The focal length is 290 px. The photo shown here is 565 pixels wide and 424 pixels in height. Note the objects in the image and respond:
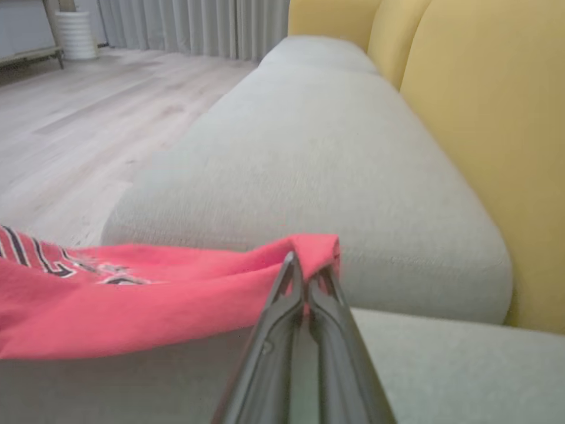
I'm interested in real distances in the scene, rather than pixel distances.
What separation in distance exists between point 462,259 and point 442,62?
67.2 centimetres

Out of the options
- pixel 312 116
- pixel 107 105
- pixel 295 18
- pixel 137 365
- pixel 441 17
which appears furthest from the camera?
pixel 295 18

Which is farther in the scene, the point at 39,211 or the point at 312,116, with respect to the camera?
the point at 39,211

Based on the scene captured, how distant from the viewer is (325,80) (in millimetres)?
908

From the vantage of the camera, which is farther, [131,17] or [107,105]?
[131,17]

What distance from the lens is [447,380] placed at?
0.177 metres

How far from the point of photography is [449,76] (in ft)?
2.322

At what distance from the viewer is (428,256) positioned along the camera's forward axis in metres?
0.328

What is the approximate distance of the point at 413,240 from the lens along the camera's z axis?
33.8 centimetres

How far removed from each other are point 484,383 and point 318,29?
2493 millimetres

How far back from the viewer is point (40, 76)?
2216 mm

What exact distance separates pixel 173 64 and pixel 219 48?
66.2cm

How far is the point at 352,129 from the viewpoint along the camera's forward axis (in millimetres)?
573

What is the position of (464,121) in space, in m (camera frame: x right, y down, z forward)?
(0.379, -0.190, 0.589)

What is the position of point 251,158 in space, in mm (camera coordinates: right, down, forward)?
(-46, -79, 447)

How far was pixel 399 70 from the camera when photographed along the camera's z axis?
1.201 metres

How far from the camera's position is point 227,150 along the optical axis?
1.530 feet

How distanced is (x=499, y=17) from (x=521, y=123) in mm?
265

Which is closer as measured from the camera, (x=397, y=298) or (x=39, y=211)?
(x=397, y=298)

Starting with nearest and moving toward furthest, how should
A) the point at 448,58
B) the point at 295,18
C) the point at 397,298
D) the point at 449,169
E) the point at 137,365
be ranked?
the point at 137,365
the point at 397,298
the point at 449,169
the point at 448,58
the point at 295,18

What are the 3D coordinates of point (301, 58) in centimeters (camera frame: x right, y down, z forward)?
(8.4, -65.2, 128.2)

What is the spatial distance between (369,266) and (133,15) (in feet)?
12.718

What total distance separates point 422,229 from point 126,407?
0.336 metres
